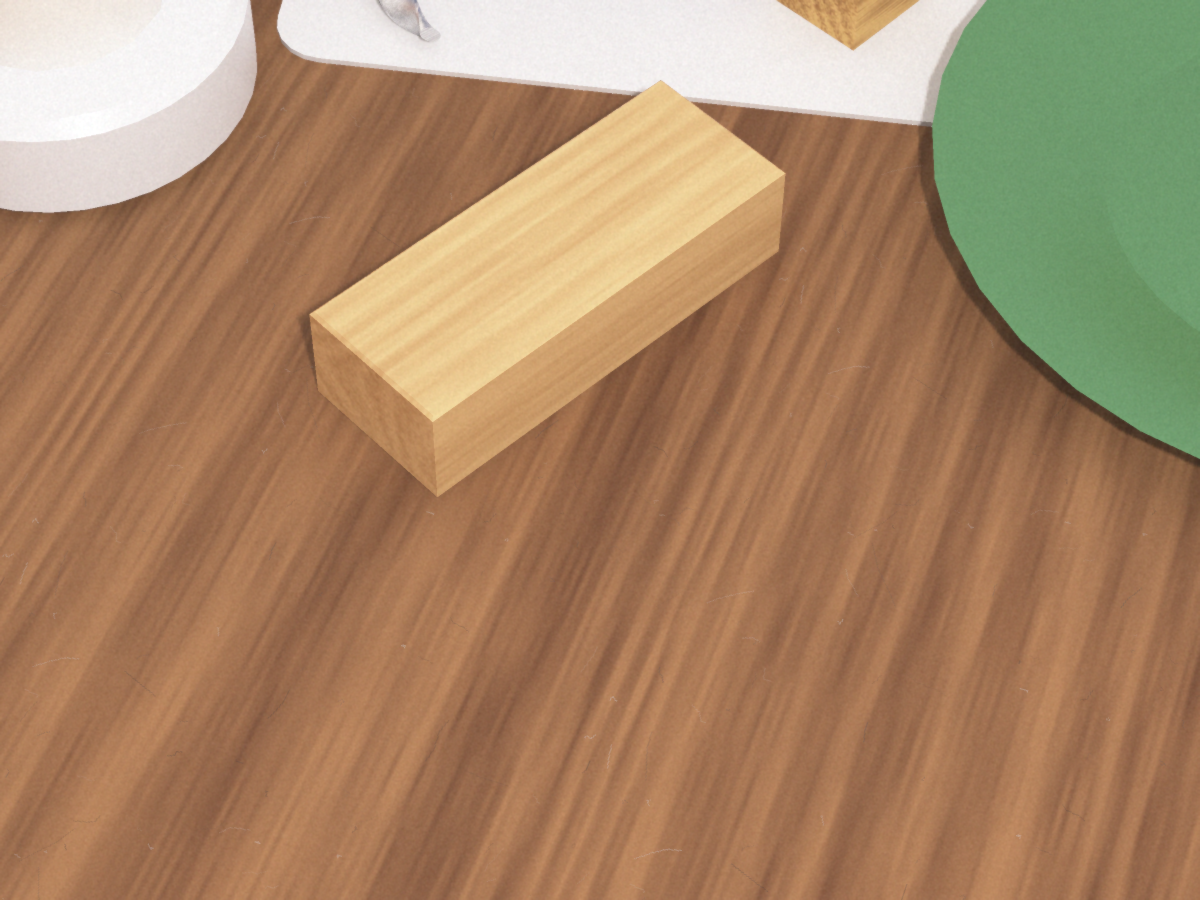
**What distance separates the block at (546, 285) from the camera?
A. 1190 millimeters
B. 693 millimeters**
B

**Camera-to-spot at pixel (829, 845) range?
A. 254 millimeters
B. 633 millimeters
C. 401 millimeters**
B

**Estimate depth: the spot at pixel (61, 64).
A. 734 millimeters
B. 433 millimeters
C. 255 millimeters
D. 1244 millimeters**
A

**What's the camera's distance to the spot at pixel (770, 249)?
A. 1980 millimeters
B. 739 millimeters
C. 1209 millimeters
D. 3240 millimeters**
B

